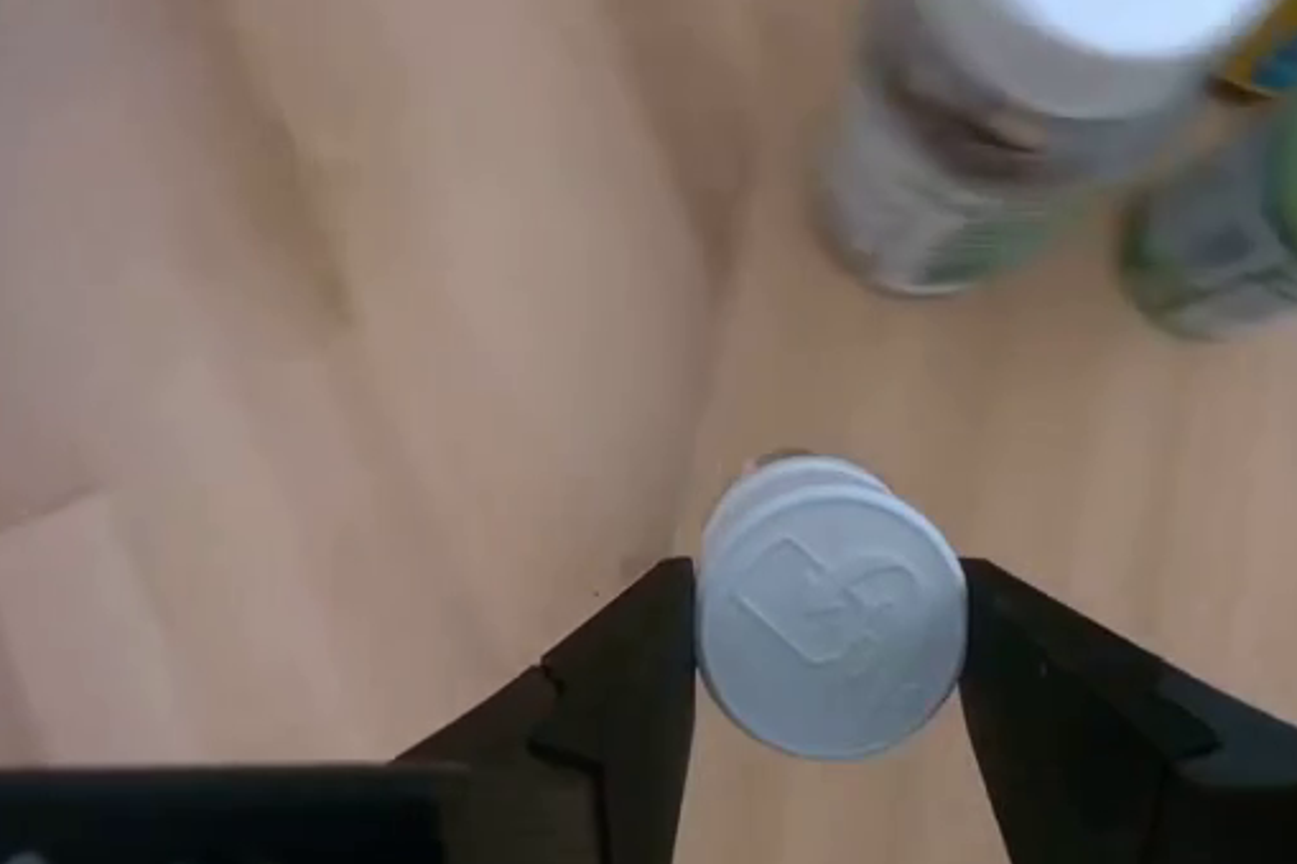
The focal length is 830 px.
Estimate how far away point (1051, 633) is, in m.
0.082
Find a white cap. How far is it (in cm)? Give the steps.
Pixel: (831, 579)
Endpoints: (699, 607), (964, 607)
Apparent span = 964 - 699 = 265 px
True span: about 3.1 cm
Distance from the camera = focal length * true span / apparent span = 830 * 3.1 / 265 = 9.7 cm
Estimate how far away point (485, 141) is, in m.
0.269
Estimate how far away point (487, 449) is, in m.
0.262
